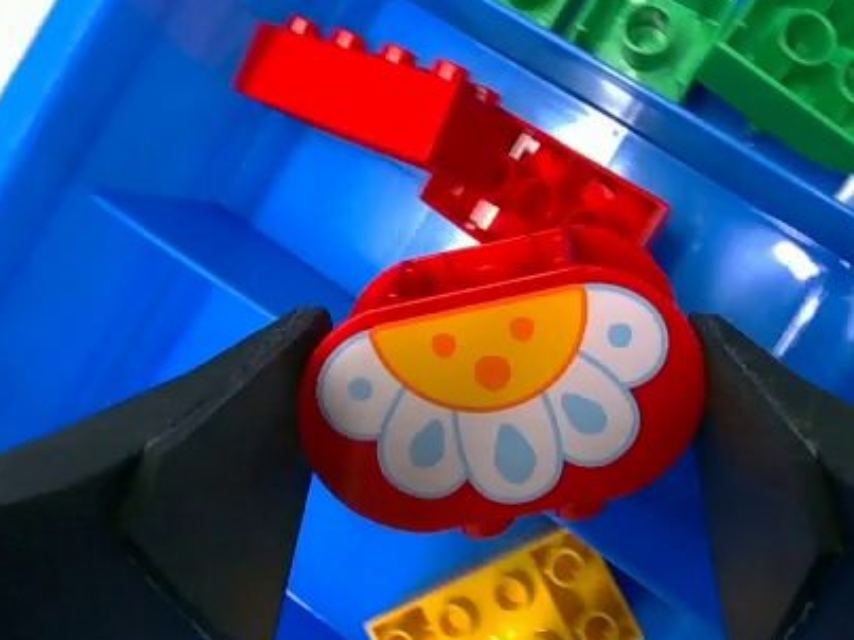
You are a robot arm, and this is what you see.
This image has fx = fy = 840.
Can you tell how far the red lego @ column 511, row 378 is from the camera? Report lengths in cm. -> 12.1 cm
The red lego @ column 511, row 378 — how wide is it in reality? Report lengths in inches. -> 2.4 in
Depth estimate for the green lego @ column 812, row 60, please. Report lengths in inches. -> 7.3 in
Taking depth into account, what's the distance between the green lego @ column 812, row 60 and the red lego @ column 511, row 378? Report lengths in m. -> 0.111 m
